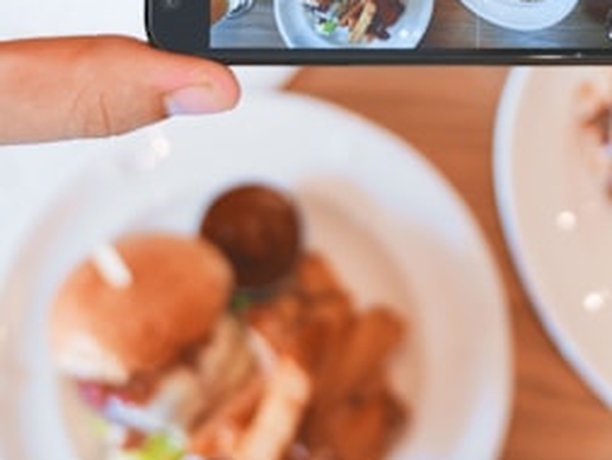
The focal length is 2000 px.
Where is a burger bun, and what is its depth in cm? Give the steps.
Pixel: (139, 308)
Edges: (54, 354), (226, 257)
Span in the image = sqrt((226 - 54)^2 + (354 - 257)^2) = 197 px
Real span: about 9.1 cm
Distance = focal length * real span / span in the image = 2000 * 9.1 / 197 = 92.4 cm
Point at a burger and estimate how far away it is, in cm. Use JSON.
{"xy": [151, 345], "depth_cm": 92.8}
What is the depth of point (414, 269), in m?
0.960
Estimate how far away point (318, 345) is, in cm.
93.1
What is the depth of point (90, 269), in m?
0.938
